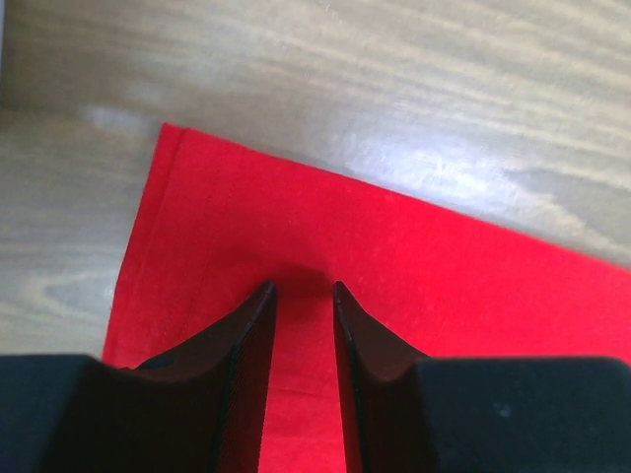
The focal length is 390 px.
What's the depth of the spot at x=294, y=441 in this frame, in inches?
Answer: 6.8
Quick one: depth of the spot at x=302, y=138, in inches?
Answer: 5.5
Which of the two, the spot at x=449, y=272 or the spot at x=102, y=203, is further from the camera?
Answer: spot at x=449, y=272
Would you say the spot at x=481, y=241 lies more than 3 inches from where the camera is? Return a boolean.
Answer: true
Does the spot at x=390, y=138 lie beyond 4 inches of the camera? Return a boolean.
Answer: true
